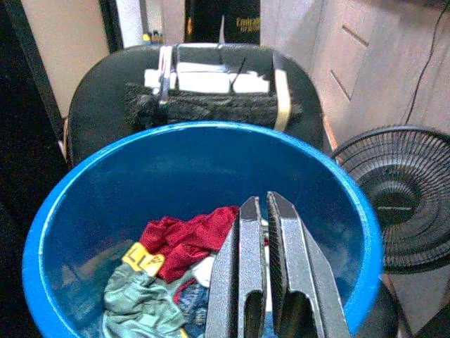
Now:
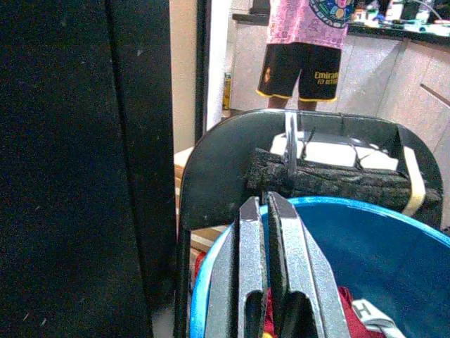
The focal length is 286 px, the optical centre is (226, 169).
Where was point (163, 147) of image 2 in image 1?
[18, 86]
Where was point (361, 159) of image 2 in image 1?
[232, 84]
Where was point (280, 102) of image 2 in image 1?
hidden
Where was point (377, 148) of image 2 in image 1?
[254, 74]
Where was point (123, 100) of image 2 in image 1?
out of view
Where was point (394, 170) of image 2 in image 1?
[266, 91]
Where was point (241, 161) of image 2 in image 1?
[122, 100]
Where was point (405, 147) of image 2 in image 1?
[276, 69]
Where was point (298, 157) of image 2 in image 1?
[171, 88]
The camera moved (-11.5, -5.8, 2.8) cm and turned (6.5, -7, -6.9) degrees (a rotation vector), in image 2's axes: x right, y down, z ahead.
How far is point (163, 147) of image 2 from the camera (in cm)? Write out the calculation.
Match in image 1: (18, 86)
Lens distortion: small
Without the rotation = (18, 86) rotated by (-6.5, 7, 6.9) degrees = (80, 105)
Shift in x = 80 - 163 = -83 px
Pixels from centre = 80 - 226 = -146 px
Depth = (focal length * move right - pixels from centre * move ahead) / shift = (286 * (-11.5) - (-146) * 2.8) / (-83) = (-3289 - (-408.8)) / (-83) = -2880.2 / (-83) = 34.7 cm
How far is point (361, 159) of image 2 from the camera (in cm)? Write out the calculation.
Match in image 1: (232, 84)
Lens distortion: small
Without the rotation = (232, 84) rotated by (-6.5, 7, 6.9) degrees = (275, 121)
Shift in x = 275 - 361 = -86 px
Pixels from centre = 275 - 226 = 49 px
Depth = (focal length * move right - pixels from centre * move ahead) / shift = (286 * (-11.5) - 49 * 2.8) / (-86) = (-3289 - 137.2) / (-86) = -3426.2 / (-86) = 39.8 cm
